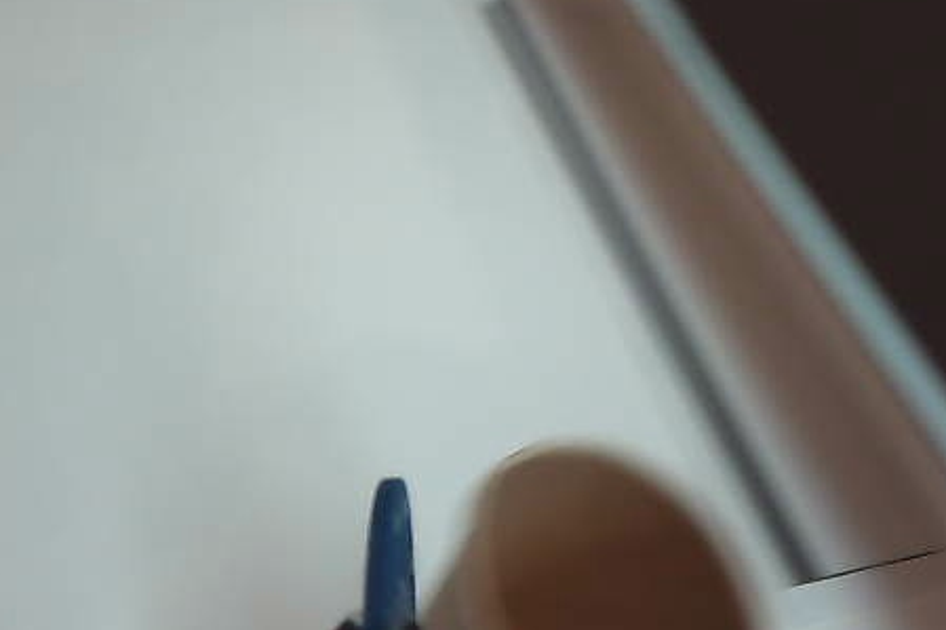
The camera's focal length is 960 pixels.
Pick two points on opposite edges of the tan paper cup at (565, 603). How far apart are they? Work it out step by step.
True size ≈ 7.3 cm
Edge pixels: (430, 603), (744, 603)
Apparent size = 744 − 430 = 314 px
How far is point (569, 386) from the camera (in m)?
0.381
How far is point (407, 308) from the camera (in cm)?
37.2
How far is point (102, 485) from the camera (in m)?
0.273
